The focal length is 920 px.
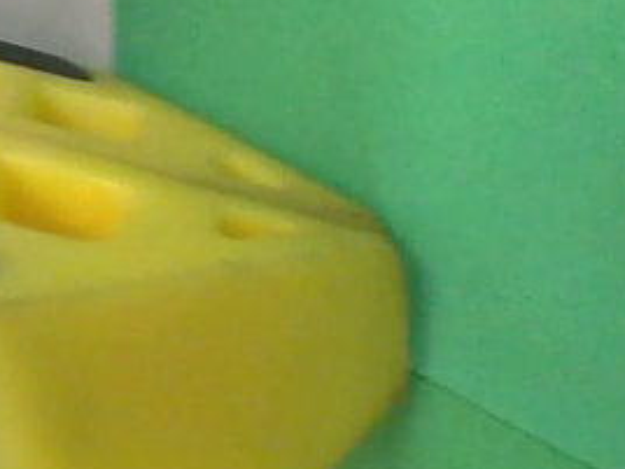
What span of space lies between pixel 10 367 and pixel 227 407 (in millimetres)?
17

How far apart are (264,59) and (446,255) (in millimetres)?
24

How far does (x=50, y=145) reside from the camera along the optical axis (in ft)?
0.225

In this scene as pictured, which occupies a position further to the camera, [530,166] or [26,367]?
[530,166]

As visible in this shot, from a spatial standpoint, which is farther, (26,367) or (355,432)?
(355,432)

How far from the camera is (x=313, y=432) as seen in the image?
0.067 metres

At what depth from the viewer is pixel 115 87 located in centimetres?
9.1

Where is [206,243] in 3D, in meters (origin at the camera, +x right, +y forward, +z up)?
(-0.007, 0.062, -0.001)

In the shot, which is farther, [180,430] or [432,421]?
[432,421]

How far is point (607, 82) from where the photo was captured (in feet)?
0.209

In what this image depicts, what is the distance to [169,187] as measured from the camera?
68mm

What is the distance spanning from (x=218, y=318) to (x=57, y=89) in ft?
0.121

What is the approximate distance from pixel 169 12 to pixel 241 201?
29mm

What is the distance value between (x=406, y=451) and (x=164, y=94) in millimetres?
43

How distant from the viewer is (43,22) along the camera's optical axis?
0.105m

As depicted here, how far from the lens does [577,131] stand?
6.6 cm

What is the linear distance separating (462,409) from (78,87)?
45 mm

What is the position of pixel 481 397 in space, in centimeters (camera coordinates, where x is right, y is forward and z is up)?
(1.4, 7.6, -1.4)

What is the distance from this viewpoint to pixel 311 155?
83 mm

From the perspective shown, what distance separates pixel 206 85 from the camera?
0.090 meters

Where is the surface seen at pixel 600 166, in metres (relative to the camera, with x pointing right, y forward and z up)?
(0.020, 0.065, 0.004)
